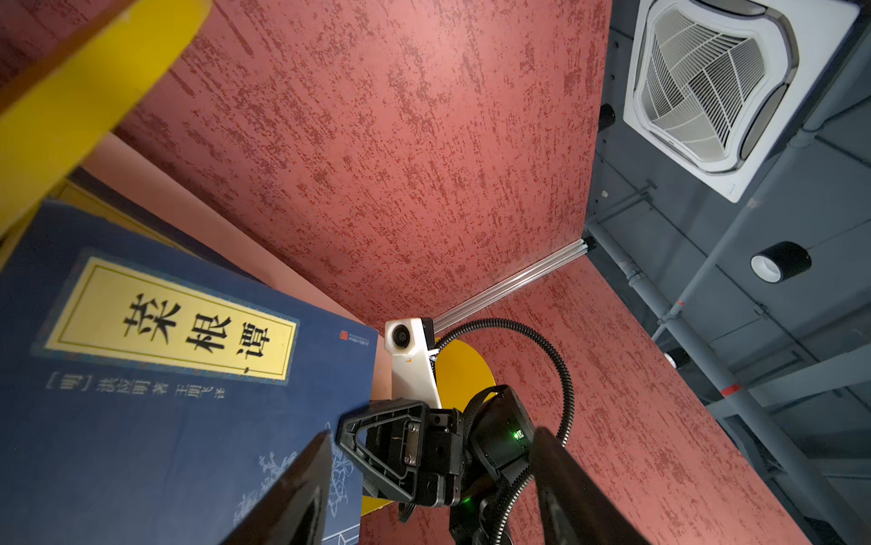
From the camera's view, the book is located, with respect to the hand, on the left.
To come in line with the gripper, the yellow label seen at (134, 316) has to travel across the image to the right.
